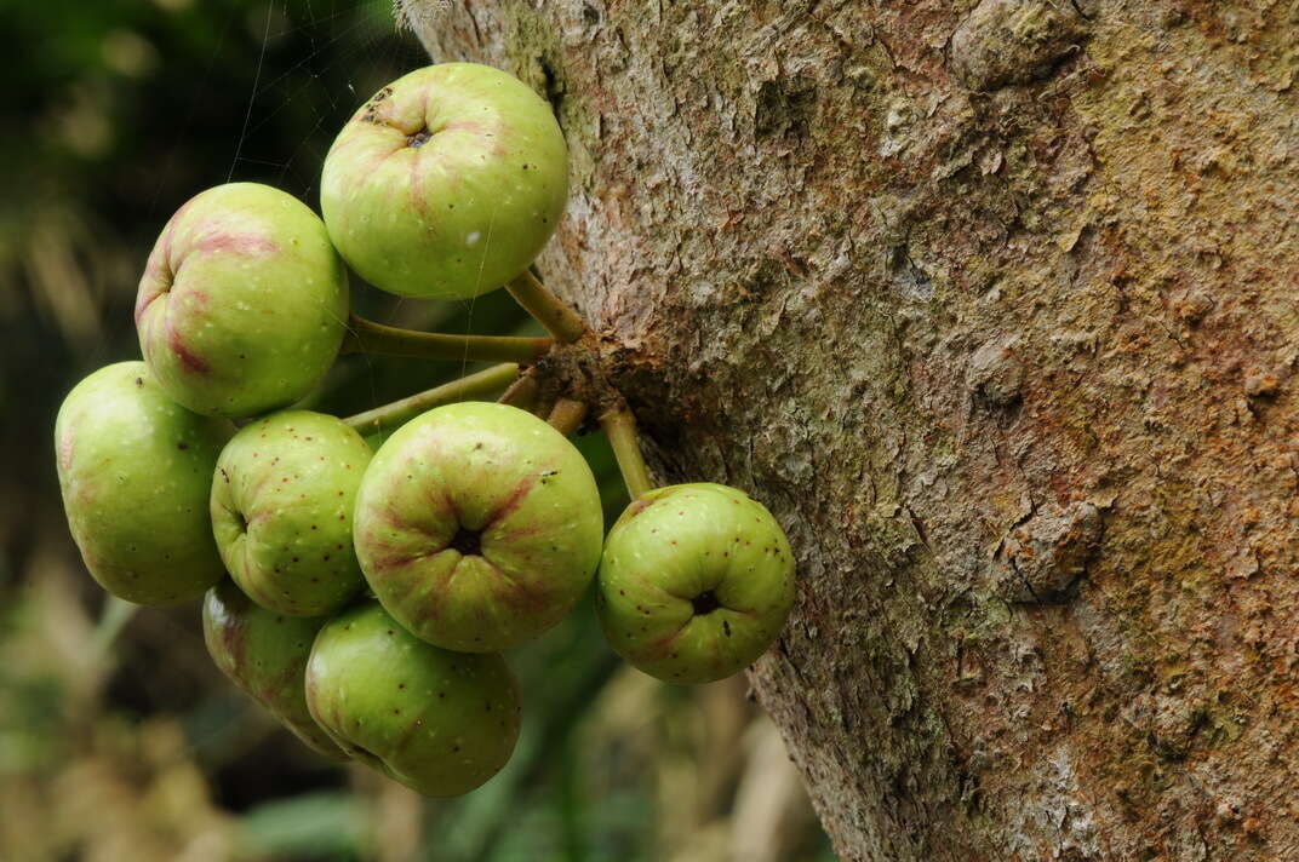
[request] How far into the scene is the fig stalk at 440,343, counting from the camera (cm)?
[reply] 24.7 cm.
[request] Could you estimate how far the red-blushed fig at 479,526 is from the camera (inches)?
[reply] 8.7 in.
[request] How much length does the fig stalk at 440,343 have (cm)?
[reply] 2.7 cm.
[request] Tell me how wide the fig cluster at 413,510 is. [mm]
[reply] 84 mm.
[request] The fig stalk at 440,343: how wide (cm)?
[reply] 0.3 cm.
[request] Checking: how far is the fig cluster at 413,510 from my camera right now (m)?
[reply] 0.217 m.
